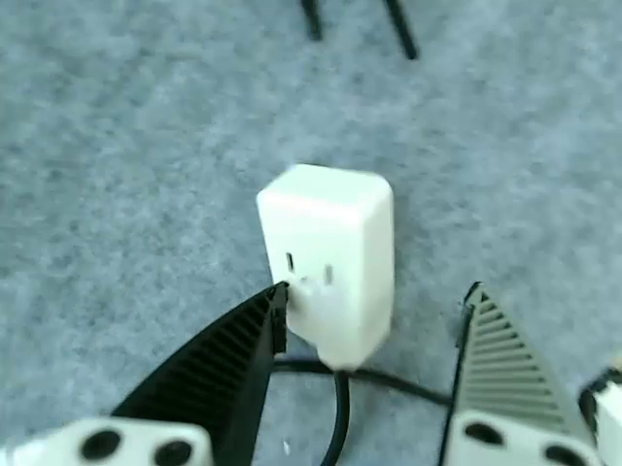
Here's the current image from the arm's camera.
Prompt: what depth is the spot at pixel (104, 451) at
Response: around 7.4 centimetres

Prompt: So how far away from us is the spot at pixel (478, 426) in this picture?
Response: around 7.6 centimetres

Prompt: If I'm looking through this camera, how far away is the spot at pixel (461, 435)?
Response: around 7.3 centimetres

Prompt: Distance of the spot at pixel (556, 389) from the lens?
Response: around 8.7 centimetres

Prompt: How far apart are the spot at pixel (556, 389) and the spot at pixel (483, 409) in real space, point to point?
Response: around 1.8 centimetres

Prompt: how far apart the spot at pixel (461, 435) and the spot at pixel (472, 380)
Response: around 1.9 centimetres

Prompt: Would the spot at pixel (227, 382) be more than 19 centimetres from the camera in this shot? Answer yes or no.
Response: no

